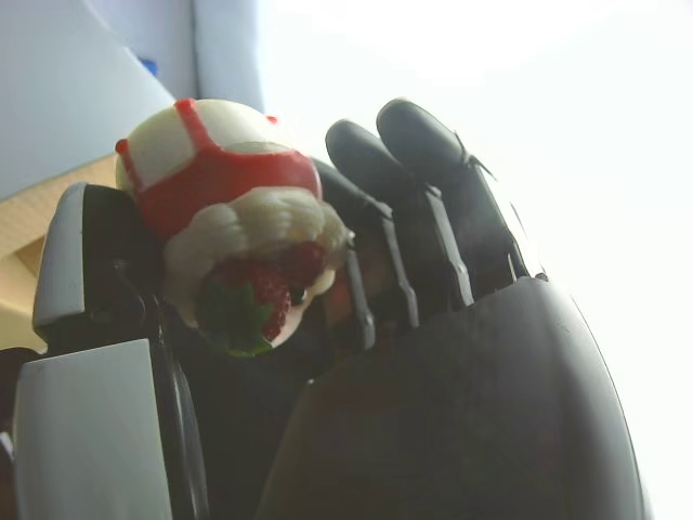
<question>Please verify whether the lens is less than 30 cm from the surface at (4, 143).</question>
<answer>yes</answer>
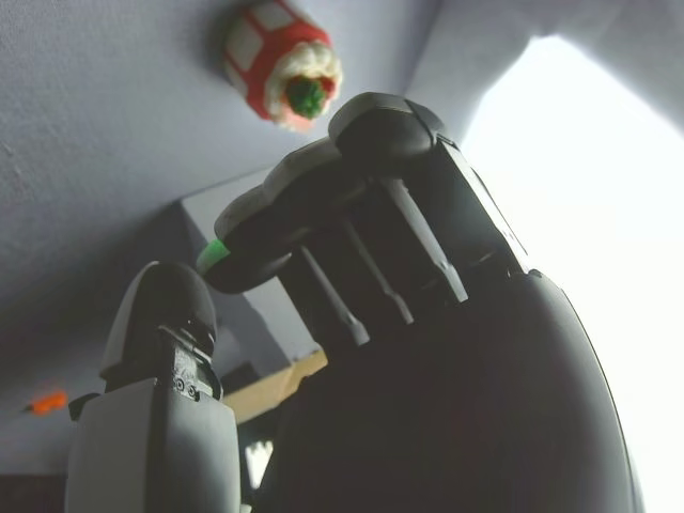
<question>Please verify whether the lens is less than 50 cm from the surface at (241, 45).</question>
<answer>yes</answer>
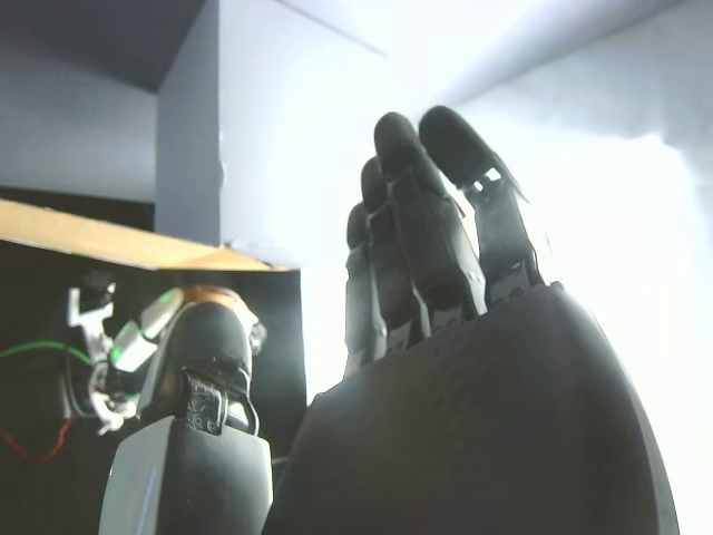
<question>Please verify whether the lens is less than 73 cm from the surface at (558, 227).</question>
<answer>yes</answer>
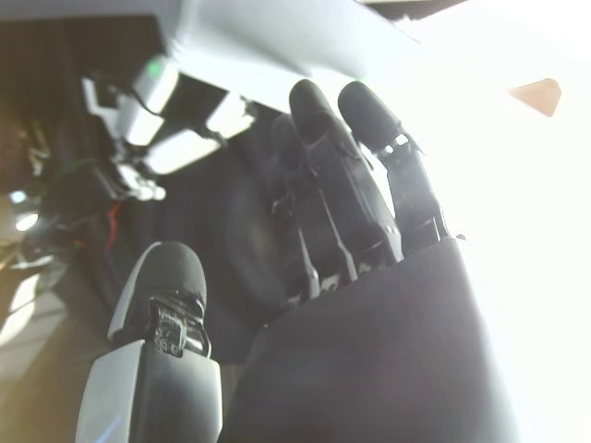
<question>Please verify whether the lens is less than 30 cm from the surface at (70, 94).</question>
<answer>no</answer>
